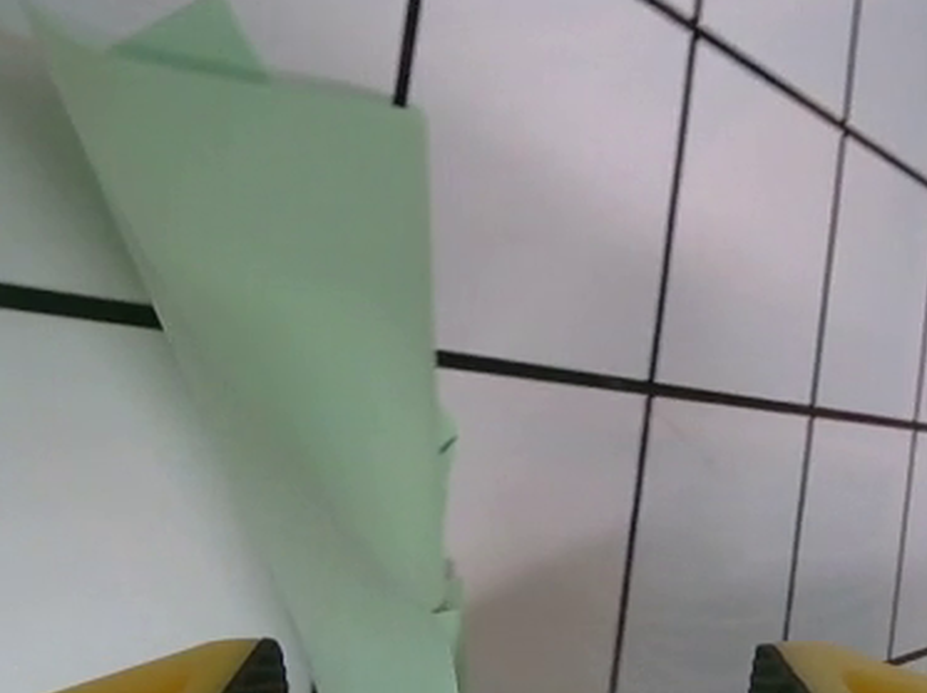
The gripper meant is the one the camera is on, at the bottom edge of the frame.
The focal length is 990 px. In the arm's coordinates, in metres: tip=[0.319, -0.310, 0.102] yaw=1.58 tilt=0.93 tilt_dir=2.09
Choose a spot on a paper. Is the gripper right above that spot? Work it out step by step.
Paper: at (269, 197)
Spot straight below the gripper: (76, 523)
Error right in the picture ≈ 0.035 m
Error up in the picture ≈ 0.053 m
Picture right, in the arm's axes = (cos(yaw), sin(yaw)) = (cos(1.58), sin(1.58)) = (-0.009, 1.000)
Picture up, in the arm's axes = (-sin(yaw), cos(yaw)) = (-1.000, -0.009)
Move = error right × picture right + error up × picture up = 0.035 × (-0.009, 1.000) + 0.053 × (-1.000, -0.009) = (-0.053, 0.035) m
Goal = tip + move = (0.319, -0.310) + (-0.053, 0.035) = (0.266, -0.275) m
Distance to move = √((-0.053)² + 0.035²) = 0.064 m
Lined up (within 0.02 m)? 0.064 ≥ 0.02, so no
